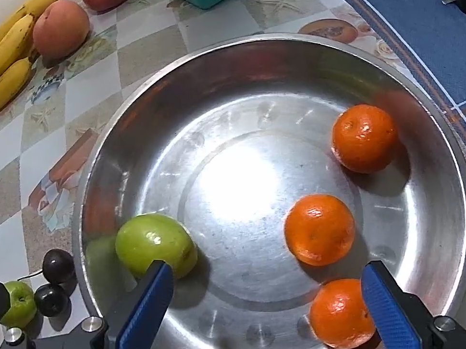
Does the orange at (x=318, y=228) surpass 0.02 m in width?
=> yes
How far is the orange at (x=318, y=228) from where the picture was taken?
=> 0.138 m
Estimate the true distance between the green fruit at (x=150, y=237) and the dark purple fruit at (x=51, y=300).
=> 0.103 m
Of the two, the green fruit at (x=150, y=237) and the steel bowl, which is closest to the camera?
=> the green fruit
